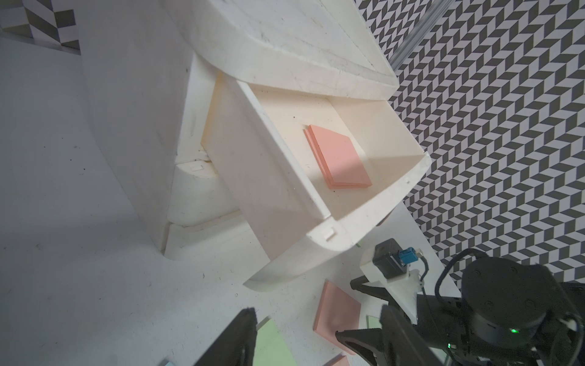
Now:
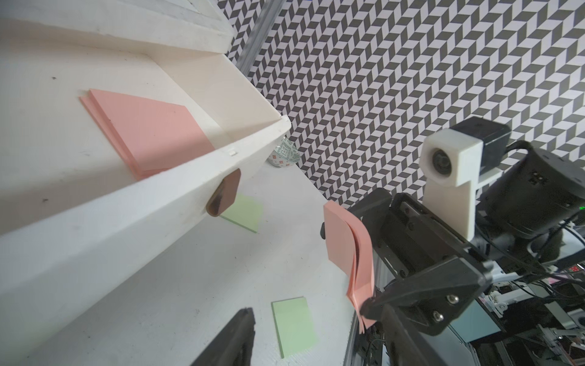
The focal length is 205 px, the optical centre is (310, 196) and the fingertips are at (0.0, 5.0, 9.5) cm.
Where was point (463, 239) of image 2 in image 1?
out of view
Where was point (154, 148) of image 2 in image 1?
[338, 168]
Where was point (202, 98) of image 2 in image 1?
[359, 132]
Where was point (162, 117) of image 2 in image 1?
[340, 145]
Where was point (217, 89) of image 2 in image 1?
[373, 126]
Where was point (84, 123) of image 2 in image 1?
[306, 146]
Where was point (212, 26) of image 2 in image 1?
[389, 83]
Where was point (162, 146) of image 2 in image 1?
[342, 166]
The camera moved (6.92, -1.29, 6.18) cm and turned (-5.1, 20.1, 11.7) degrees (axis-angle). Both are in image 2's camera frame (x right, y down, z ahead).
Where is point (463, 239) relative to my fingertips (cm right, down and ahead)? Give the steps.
In image 1: out of view, so can't triangulate
Depth ~ 16.6 cm
Right of the camera ~ 12.3 cm
Down from the camera ~ 3.2 cm
Offset = (right, down, depth) - fingertips = (12.3, 3.2, 16.6) - (0.0, 5.0, 9.5) = (12.3, -1.8, 7.1) cm
If I closed now, would that point be between the fingertips? no
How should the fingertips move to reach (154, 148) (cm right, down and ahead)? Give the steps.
In image 1: (338, 168)
Lens distortion: small
Corrected for the turn = (338, 168) rotated by (5.1, -20.1, -11.7) degrees = (257, 151)
Shift in x = 257 - 154 = 103 px
Pixels from centre = 257 - 310 = -53 px
Depth = (focal length * move right - pixels from centre * move ahead) / shift = (205 * 6.92 - (-53) * 6.18) / 103 = (1418.6 - (-327.54)) / 103 = 1746.14 / 103 = 17.0 cm
Right of the camera ~ -13.0 cm
Down from the camera ~ -3.7 cm
Offset = (right, down, depth) - fingertips = (-13.0, -3.7, 17.0) - (0.0, 5.0, 9.5) = (-13.0, -8.7, 7.5) cm
If I closed now, would that point be between the fingertips? no
